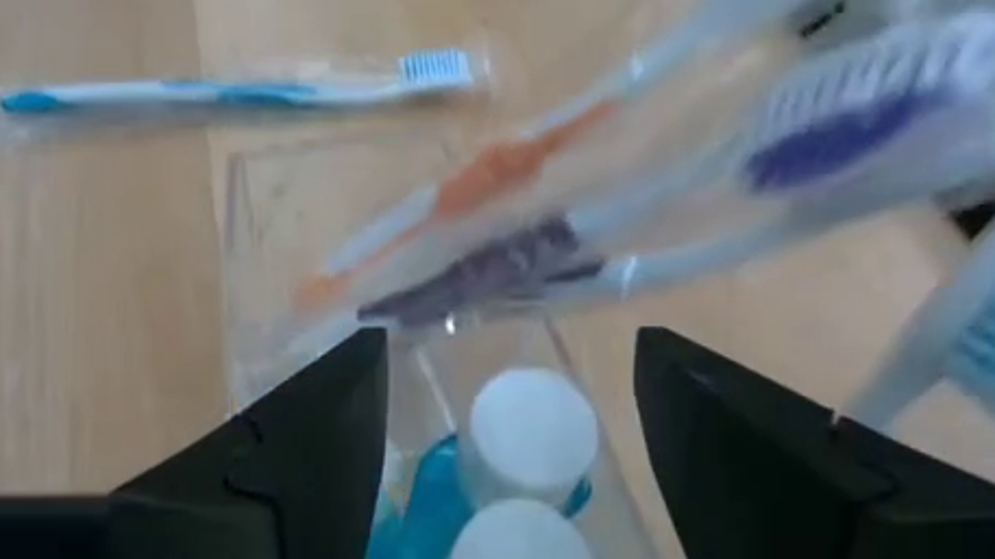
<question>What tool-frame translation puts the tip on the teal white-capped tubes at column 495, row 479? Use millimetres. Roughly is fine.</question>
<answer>Left: 2 mm, down: 24 mm, back: 0 mm</answer>
